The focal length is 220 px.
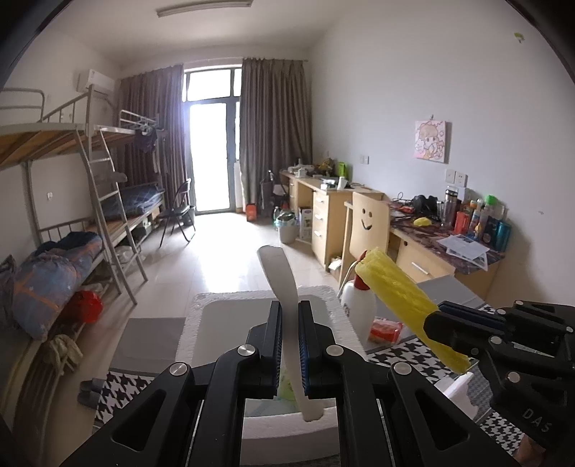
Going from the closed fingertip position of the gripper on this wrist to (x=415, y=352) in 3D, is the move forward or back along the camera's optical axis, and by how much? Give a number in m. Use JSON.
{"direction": "forward", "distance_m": 0.193}

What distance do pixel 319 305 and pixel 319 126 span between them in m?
3.23

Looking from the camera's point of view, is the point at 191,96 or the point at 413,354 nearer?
the point at 413,354

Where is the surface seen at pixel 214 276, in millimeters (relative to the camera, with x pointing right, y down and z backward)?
(-653, 229, -1847)

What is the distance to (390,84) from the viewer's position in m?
1.29

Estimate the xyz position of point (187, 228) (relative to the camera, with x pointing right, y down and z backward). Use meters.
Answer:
(-1.431, -0.308, -2.873)

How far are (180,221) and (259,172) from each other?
1.38m

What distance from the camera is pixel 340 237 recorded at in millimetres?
1802

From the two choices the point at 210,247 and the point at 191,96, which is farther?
the point at 191,96

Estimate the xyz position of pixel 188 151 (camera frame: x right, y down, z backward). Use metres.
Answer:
(-1.546, -1.520, -2.915)

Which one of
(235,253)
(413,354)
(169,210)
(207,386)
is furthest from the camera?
(169,210)

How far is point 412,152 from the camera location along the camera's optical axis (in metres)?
1.31

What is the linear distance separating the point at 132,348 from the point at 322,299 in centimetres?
36.5

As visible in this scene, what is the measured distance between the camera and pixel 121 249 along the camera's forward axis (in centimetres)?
167.4

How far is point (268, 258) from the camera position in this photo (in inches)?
4.64

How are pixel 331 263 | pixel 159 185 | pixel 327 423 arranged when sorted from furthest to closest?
pixel 159 185, pixel 331 263, pixel 327 423

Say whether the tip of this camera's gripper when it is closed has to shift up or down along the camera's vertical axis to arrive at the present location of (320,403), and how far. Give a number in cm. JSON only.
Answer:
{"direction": "down", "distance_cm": 5.0}

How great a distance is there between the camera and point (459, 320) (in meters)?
0.09

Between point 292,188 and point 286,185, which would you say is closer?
point 292,188

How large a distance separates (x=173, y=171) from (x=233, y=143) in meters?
1.03

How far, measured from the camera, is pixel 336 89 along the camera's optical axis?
2150 mm

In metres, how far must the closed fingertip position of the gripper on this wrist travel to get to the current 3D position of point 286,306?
0.02

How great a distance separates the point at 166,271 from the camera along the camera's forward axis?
187.9 centimetres

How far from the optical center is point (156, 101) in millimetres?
2320

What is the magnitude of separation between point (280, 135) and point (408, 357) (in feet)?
11.18

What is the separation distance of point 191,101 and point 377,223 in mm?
3326

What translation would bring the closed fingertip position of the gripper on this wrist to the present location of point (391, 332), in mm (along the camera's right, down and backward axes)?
(183, 112, -219)
